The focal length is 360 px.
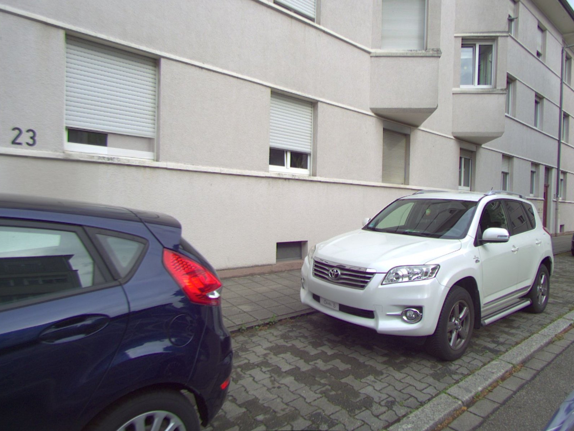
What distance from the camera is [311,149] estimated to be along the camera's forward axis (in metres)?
7.51

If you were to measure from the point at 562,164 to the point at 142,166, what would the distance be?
20.7 metres

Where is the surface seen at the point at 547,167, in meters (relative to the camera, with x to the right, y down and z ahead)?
(12.76, -2.24, 16.89)

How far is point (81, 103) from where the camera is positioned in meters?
4.92

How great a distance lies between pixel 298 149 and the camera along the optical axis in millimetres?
7275

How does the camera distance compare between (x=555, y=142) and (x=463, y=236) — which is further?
(x=555, y=142)

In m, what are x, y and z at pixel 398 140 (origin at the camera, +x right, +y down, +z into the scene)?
(2.97, -1.91, 9.31)

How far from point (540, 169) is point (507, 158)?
372 centimetres

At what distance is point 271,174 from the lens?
21.9 ft

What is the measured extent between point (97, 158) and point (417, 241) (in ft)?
13.9

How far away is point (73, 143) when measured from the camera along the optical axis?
195 inches

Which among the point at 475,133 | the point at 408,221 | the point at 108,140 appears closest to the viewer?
the point at 108,140

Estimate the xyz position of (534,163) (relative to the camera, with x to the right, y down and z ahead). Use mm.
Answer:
(11232, -2235, 15657)

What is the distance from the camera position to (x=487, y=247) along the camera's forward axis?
386 centimetres

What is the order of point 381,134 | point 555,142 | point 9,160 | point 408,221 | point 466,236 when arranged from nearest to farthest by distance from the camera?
point 466,236 → point 9,160 → point 408,221 → point 381,134 → point 555,142

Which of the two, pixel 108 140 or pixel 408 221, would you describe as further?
pixel 408 221

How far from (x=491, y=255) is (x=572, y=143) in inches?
808

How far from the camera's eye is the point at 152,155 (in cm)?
556

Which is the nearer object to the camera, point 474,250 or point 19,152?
point 474,250

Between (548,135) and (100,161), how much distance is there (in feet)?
62.0

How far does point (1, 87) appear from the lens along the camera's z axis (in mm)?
4313

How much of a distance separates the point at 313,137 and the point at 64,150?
4.47 metres

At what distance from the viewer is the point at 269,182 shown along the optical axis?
6.68 meters
